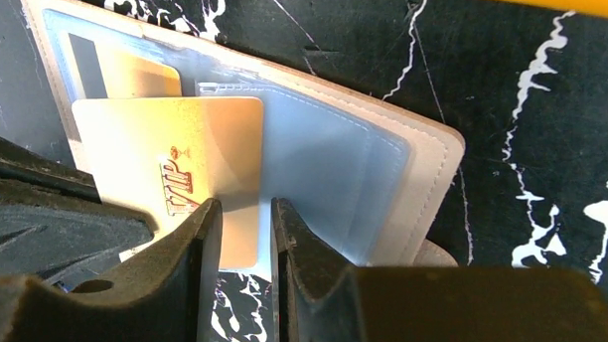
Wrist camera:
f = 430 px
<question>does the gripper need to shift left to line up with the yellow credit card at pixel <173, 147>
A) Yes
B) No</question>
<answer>A</answer>
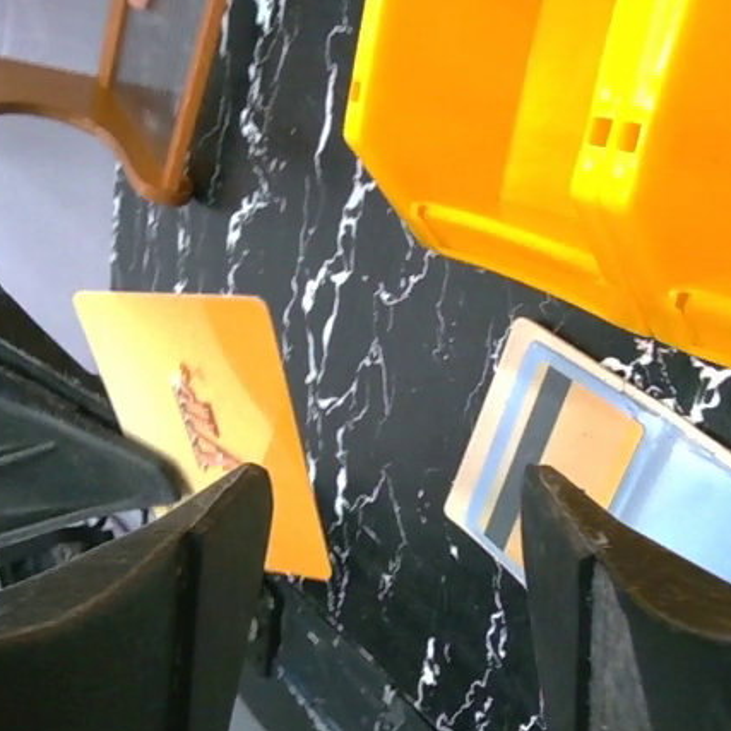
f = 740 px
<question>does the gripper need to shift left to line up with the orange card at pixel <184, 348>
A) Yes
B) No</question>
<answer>A</answer>
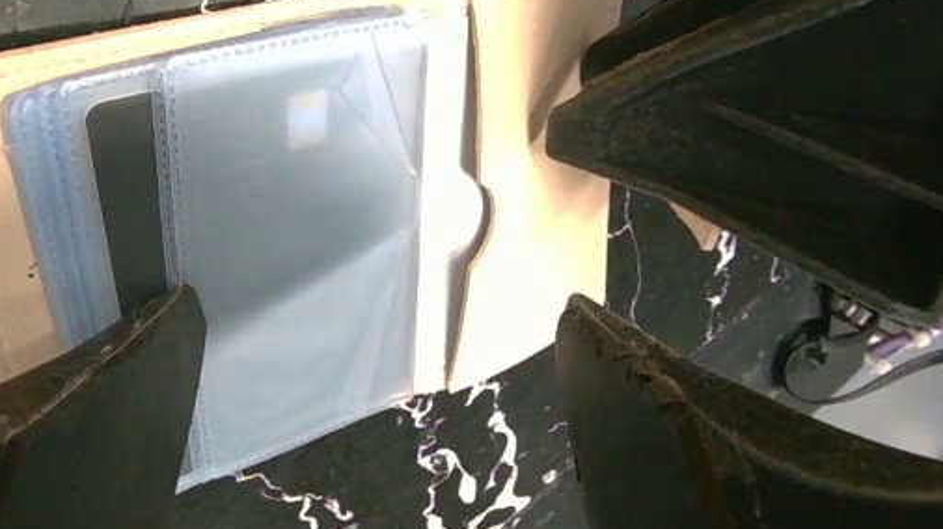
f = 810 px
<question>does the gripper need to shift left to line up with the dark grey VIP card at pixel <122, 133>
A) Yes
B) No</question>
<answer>A</answer>
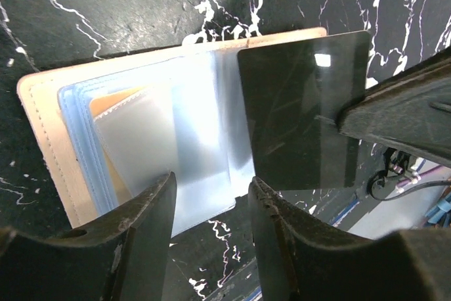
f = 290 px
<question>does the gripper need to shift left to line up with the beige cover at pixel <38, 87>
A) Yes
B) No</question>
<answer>A</answer>
